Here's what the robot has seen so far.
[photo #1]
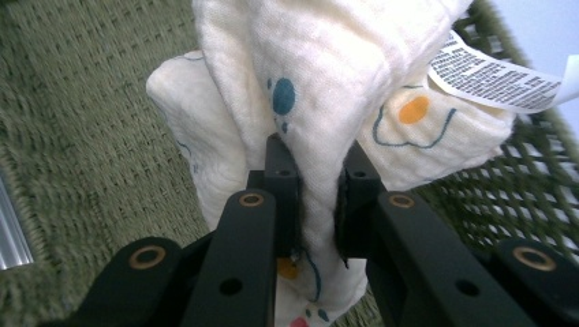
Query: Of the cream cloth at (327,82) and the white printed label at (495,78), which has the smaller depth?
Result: the cream cloth
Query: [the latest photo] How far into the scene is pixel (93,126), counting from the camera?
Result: 22.6 cm
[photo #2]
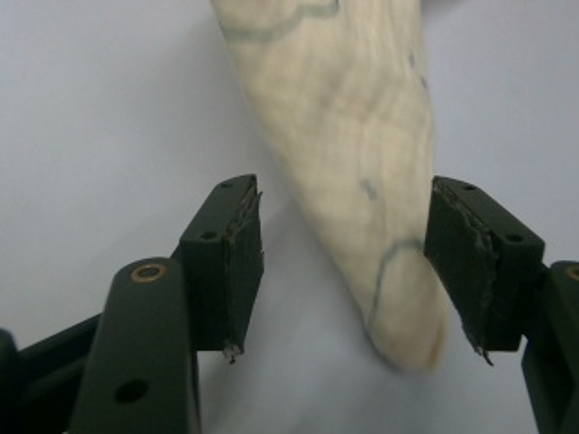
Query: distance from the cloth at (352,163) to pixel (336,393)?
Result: 6.5 cm
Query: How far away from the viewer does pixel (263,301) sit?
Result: 11.8 cm
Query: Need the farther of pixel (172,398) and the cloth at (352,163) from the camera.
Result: the cloth at (352,163)
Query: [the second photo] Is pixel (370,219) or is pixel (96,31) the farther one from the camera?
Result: pixel (96,31)
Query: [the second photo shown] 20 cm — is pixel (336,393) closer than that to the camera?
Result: yes
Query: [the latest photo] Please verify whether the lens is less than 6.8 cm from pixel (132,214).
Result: no
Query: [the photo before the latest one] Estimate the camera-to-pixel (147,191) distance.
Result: 22.3 cm
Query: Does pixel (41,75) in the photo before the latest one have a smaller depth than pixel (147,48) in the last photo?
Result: no
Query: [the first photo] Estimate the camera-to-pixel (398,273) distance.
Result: 7.2 cm
